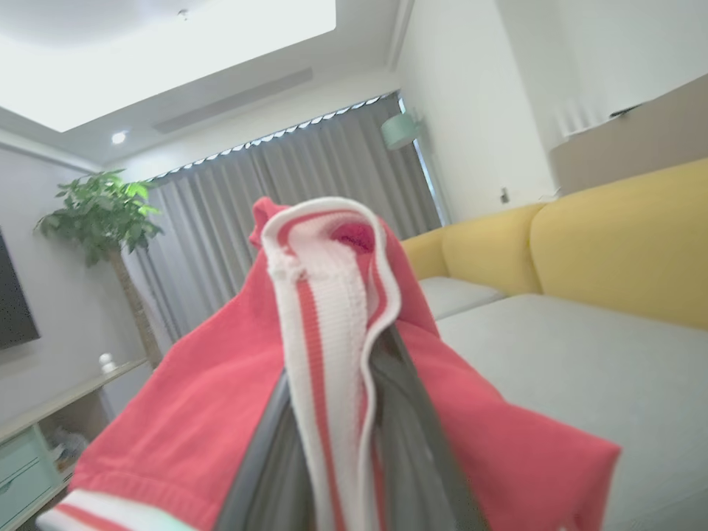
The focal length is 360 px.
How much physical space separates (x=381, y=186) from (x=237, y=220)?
146.0cm

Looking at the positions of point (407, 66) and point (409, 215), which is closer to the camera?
point (407, 66)

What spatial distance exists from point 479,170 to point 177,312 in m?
3.012

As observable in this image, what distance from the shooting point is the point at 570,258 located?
1253 millimetres

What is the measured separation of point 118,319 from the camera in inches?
113.99

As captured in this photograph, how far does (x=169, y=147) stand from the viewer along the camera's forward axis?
348.7cm

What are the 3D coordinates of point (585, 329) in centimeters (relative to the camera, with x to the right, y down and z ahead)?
(59.8, 16.5, 92.2)

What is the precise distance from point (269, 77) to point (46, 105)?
1660mm

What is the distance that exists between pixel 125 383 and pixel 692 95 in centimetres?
296.0

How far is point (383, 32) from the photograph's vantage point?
3038 mm

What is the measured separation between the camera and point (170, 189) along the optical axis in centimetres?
352.9

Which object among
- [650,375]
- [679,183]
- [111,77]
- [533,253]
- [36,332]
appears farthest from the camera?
[111,77]

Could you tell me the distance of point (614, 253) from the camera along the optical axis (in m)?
1.030

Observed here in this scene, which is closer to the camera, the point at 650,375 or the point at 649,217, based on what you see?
the point at 650,375

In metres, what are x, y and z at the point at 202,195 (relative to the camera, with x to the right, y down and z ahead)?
(-1.488, -0.684, 3.537)

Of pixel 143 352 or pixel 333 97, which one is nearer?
pixel 143 352

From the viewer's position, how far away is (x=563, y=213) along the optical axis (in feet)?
4.169

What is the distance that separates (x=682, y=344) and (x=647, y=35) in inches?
45.31

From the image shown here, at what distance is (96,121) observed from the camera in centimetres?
282.6

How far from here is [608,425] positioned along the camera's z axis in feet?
1.813

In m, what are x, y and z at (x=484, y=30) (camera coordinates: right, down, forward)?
(0.661, -1.188, 1.852)

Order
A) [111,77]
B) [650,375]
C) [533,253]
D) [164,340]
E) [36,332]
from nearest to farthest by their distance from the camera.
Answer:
[650,375]
[533,253]
[36,332]
[111,77]
[164,340]

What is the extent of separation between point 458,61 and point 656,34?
118.7 cm
